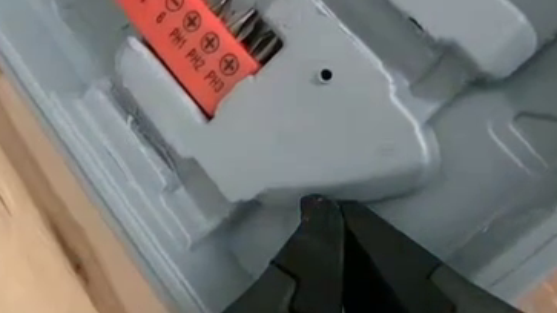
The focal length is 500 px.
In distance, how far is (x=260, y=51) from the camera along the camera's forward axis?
113 mm

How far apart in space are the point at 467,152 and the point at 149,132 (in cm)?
7.7

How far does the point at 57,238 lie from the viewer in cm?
15.5

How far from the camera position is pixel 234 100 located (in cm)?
11.3

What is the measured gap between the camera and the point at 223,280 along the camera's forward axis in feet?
0.400

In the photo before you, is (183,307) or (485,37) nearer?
(485,37)

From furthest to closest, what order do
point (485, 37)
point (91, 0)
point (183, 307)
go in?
point (91, 0)
point (183, 307)
point (485, 37)

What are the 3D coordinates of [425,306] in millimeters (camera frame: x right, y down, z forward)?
(18, 19, 62)

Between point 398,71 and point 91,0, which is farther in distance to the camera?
point 91,0

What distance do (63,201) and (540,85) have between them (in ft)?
0.441

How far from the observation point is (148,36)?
12.1cm

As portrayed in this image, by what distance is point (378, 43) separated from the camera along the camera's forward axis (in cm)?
10.7

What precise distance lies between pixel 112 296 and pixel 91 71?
65 millimetres

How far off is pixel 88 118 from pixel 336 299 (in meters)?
0.090

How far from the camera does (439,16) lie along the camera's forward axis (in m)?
0.096

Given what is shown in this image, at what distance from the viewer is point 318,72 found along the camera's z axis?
0.106 metres

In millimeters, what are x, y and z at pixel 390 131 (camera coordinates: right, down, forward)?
(23, -5, 102)

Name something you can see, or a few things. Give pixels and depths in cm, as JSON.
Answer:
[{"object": "bit holder", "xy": [189, 23], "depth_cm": 11.6}]
